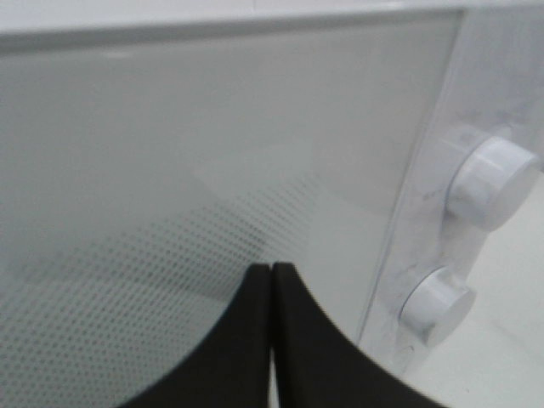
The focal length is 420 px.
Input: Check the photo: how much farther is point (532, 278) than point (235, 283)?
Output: ~251 mm
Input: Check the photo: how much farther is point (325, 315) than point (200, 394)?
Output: ~28 mm
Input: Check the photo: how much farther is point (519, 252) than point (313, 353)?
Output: ~333 mm
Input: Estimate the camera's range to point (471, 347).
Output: ~319 mm
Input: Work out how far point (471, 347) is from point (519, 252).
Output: ~137 mm
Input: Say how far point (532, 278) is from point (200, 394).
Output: ~406 mm
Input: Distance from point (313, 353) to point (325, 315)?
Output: ~15 mm
